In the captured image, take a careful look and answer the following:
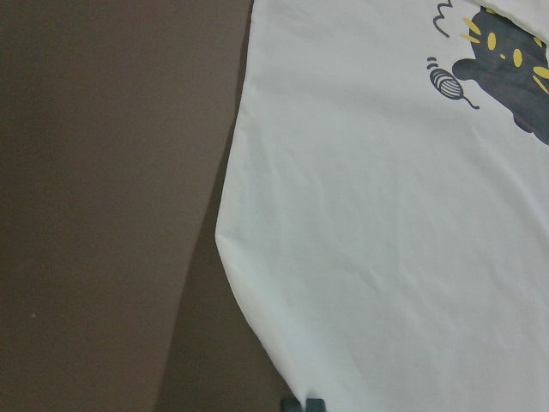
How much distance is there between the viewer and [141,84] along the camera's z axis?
226 millimetres

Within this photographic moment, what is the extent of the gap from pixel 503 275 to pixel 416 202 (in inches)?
3.46

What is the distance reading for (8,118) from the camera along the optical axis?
199 mm

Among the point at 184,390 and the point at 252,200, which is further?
the point at 252,200

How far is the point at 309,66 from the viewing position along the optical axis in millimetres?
269

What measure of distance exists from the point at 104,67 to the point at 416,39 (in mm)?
230

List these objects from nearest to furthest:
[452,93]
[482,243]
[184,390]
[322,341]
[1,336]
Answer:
1. [1,336]
2. [184,390]
3. [322,341]
4. [482,243]
5. [452,93]

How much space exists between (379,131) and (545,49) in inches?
8.73

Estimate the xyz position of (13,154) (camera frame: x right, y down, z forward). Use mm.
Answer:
(-129, -26, 196)

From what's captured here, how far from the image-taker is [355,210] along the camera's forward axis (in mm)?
258

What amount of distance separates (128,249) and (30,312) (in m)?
0.051

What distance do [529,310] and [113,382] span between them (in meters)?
0.283

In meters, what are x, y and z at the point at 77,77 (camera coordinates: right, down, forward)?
(-0.106, -0.070, 0.215)

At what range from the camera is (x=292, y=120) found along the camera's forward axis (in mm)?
255

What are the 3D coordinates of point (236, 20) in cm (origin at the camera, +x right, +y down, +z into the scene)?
(-2.5, -12.2, 25.8)

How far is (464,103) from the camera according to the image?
314 millimetres

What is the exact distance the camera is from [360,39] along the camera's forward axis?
0.291 meters

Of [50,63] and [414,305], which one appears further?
[414,305]

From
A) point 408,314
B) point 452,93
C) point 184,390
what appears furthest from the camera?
point 452,93

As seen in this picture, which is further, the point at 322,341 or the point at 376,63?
the point at 376,63

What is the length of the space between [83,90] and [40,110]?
0.94 inches

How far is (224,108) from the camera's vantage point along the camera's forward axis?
0.241 metres

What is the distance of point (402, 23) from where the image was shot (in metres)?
0.309
